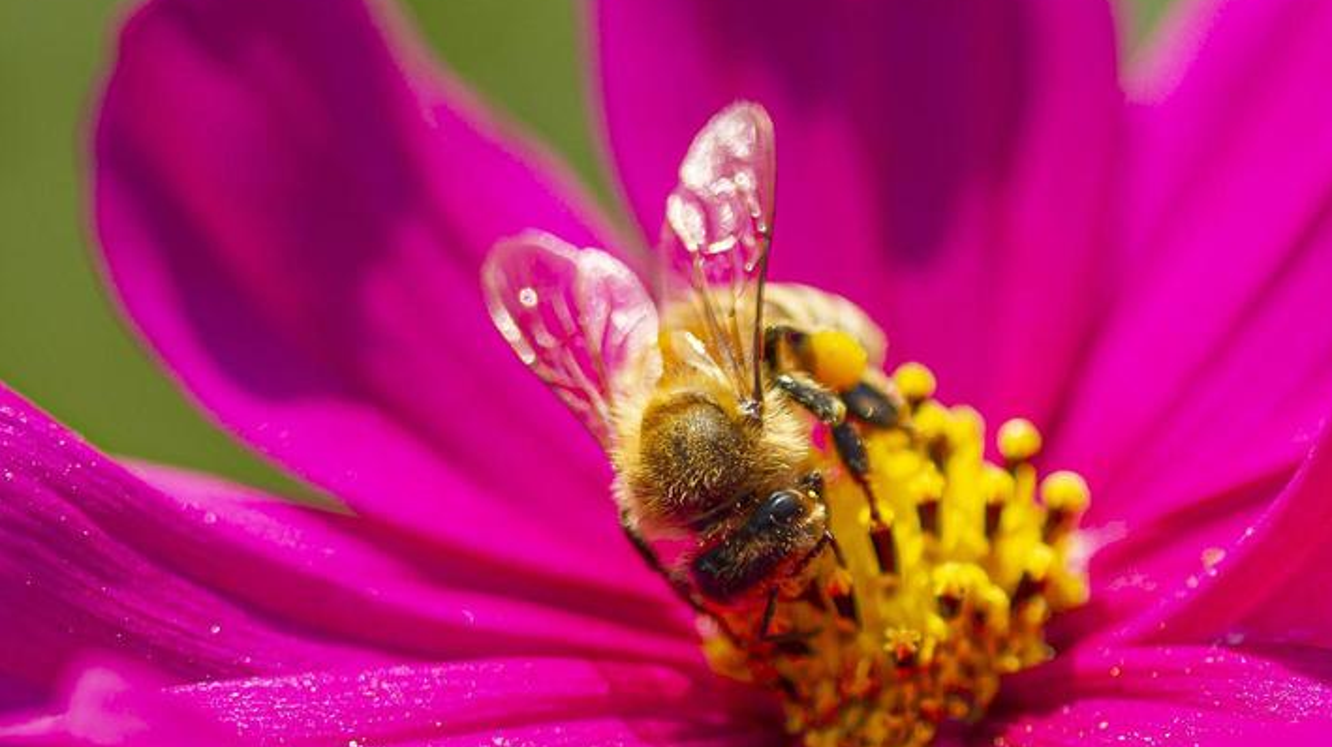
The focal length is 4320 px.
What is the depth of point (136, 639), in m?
0.12
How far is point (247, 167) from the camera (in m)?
0.13
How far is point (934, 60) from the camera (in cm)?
14.1
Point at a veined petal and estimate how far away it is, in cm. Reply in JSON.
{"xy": [870, 17], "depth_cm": 14.1}
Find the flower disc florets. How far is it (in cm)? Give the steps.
Position in the image: (915, 588)
Endpoints: (799, 740), (1034, 428)
Size in the image = √((1034 − 799)² + (740 − 428)²) = 391 px
True size ≈ 1.2 cm
Depth = focal length × true size ÷ size in the image = 4320 × 1.2 ÷ 391 = 13.3 cm
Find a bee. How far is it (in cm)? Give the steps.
Position in the image: (709, 374)
Endpoints: (686, 152), (780, 594)
Size in the image = √((780 − 686)² + (594 − 152)²) = 452 px
True size ≈ 1.4 cm
Depth = focal length × true size ÷ size in the image = 4320 × 1.4 ÷ 452 = 13.4 cm
